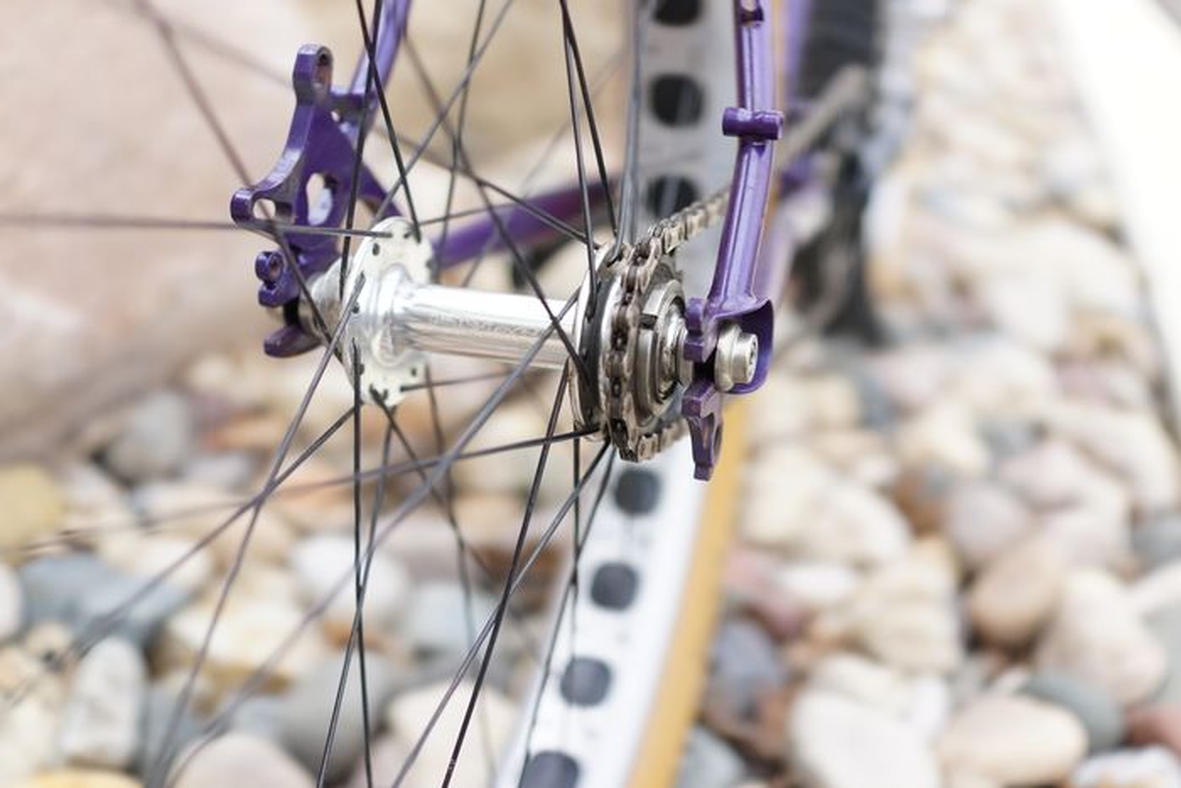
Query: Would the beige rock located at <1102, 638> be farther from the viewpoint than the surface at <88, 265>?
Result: No.
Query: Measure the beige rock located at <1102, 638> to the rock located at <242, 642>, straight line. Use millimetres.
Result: 432 millimetres.
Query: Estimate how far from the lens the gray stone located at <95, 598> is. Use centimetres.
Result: 115 centimetres.
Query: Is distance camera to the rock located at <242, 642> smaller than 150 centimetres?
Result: Yes.
